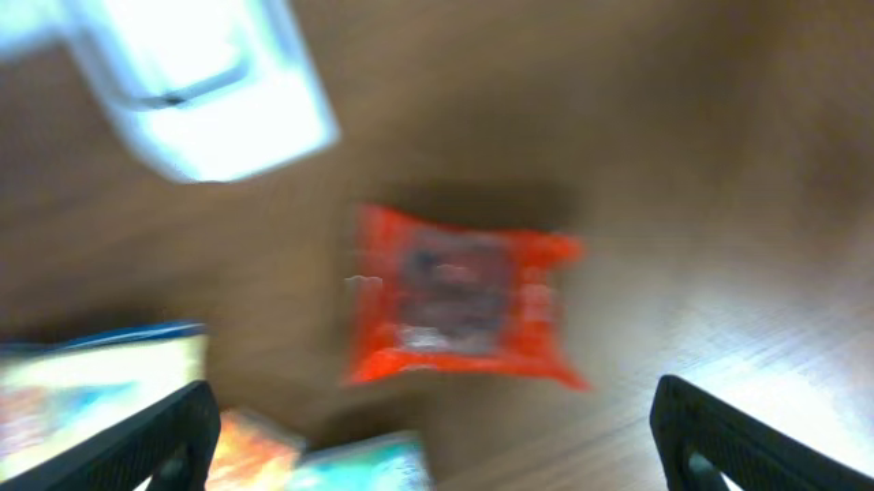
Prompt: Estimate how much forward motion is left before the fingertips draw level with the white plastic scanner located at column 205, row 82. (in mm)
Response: Approximately 232 mm.

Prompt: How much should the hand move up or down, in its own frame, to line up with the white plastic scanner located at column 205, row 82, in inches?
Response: Up by 1.7 in.

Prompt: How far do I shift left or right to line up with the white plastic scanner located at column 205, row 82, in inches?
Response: Left by 5.9 in.

